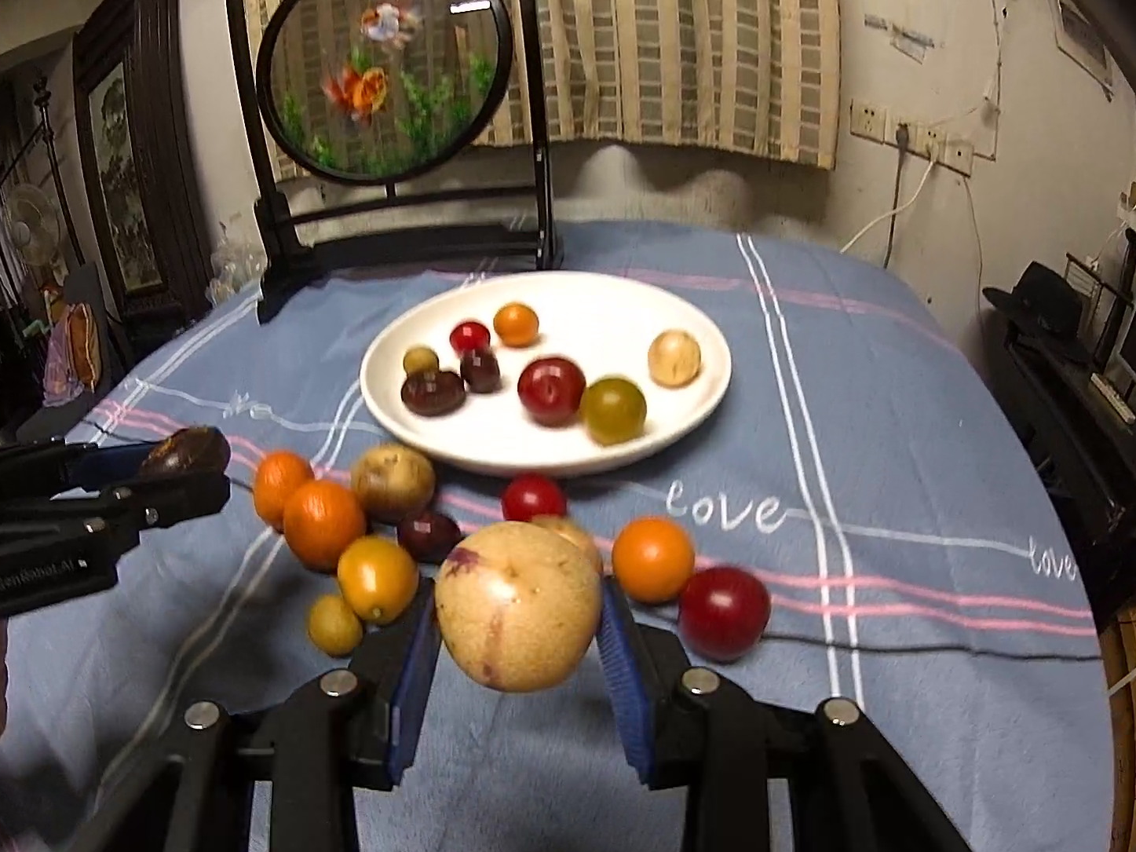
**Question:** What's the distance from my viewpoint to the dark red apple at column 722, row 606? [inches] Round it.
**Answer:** Estimated at 7 inches.

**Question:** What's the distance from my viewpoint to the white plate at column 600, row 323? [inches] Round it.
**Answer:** Estimated at 15 inches.

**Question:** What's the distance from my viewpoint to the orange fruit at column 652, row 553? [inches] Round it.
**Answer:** Estimated at 8 inches.

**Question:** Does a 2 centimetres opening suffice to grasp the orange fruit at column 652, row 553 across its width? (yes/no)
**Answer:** no

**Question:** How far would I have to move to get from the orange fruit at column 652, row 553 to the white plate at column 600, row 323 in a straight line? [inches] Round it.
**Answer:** Roughly 10 inches in a straight line.

